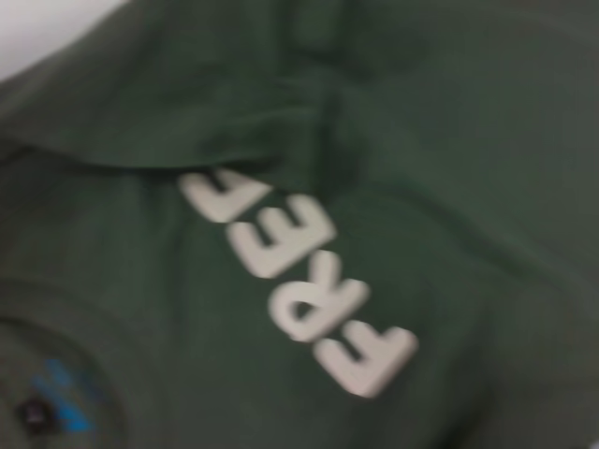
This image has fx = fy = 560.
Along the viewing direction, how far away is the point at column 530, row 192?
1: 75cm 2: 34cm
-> 2
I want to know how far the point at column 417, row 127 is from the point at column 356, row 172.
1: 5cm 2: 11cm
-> 1
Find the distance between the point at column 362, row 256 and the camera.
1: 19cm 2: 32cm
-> 2
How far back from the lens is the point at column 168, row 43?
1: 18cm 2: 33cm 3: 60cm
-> 2
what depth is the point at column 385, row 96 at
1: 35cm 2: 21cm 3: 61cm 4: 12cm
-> 1
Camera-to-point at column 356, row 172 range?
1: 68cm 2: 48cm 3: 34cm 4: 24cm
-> 3
